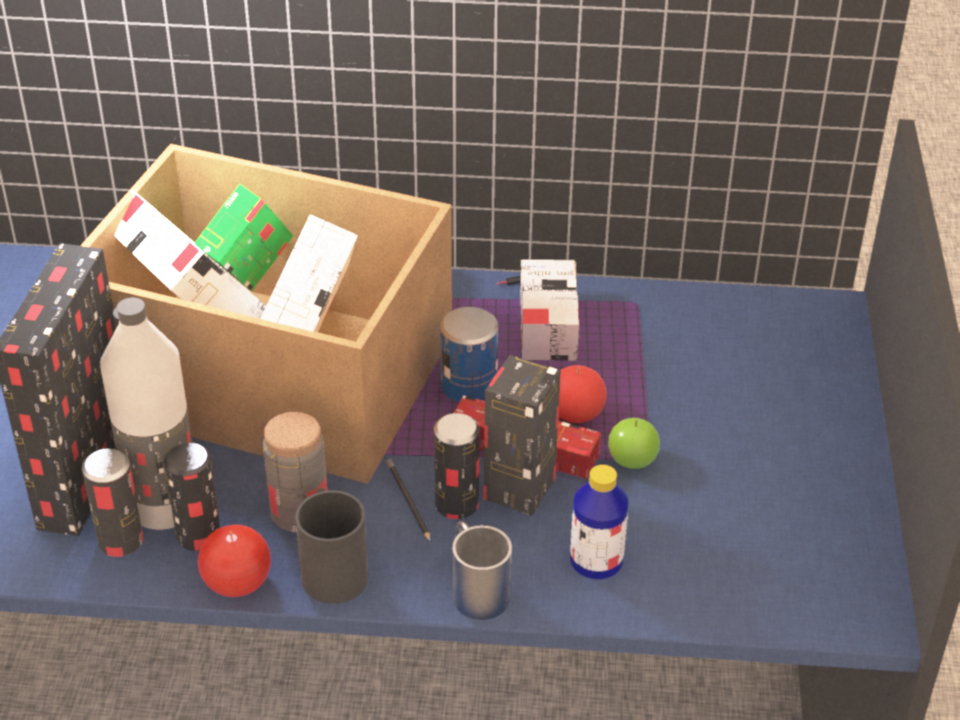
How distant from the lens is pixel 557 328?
2195mm

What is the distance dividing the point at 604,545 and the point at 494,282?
0.57 m

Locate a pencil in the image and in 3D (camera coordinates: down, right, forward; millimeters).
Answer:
(408, 498), at (169, -87, 2030)

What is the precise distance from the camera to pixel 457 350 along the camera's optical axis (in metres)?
2.10

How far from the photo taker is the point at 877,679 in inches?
82.81

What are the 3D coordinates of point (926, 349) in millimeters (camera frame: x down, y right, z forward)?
(-12, 517, 1926)

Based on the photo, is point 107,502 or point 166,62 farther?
point 166,62

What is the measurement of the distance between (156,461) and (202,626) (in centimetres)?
98.8

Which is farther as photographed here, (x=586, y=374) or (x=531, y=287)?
(x=531, y=287)

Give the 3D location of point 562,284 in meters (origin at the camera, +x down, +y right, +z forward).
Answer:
(-0.102, 0.112, 2.252)

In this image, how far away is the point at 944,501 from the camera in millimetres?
1791

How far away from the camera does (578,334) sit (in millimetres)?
2274

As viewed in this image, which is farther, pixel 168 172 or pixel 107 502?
pixel 168 172

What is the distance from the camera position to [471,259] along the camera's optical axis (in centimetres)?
259.8

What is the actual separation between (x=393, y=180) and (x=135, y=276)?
0.48 metres

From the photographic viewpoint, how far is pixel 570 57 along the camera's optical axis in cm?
234.6

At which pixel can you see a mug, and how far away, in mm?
[336, 558], 1863 mm

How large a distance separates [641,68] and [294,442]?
802mm

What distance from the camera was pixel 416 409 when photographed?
2.16 metres
